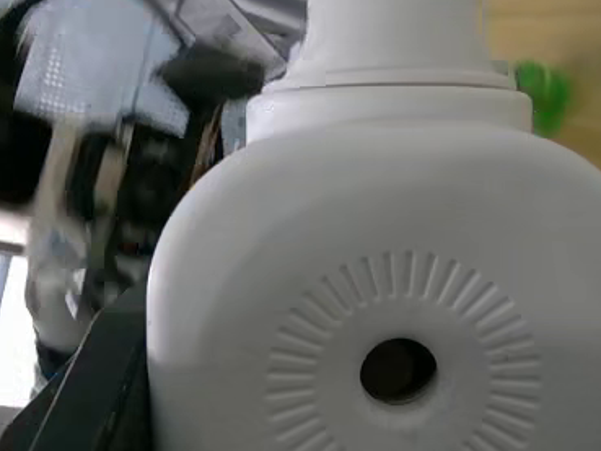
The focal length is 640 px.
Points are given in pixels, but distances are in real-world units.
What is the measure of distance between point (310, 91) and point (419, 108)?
1.3 centimetres

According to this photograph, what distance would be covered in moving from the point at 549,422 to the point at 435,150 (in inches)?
1.25

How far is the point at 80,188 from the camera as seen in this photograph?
24.0 cm

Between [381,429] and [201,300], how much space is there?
0.024 m

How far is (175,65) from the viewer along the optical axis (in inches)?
9.33

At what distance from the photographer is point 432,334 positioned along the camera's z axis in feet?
0.226

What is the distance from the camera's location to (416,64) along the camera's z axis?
0.235 ft

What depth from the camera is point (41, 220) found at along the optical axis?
0.799 ft

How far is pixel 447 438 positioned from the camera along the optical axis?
2.74 inches

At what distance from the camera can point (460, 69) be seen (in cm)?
7.2

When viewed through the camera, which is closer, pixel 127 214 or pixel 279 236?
pixel 279 236

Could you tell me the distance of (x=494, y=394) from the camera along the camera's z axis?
69 millimetres

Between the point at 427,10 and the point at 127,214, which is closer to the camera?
the point at 427,10

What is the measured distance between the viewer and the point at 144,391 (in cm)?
7.2

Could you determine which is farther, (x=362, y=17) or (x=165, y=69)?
(x=165, y=69)

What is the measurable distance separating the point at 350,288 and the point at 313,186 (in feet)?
0.038

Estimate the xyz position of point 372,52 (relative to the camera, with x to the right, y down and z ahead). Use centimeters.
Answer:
(0.8, -2.0, 7.2)

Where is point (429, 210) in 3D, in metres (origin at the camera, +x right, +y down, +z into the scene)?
(0.013, -0.001, 0.066)

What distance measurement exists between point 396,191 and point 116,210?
190 millimetres

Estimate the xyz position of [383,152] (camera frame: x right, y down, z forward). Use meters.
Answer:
(0.009, -0.008, 0.067)

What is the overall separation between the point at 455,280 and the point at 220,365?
0.026 metres
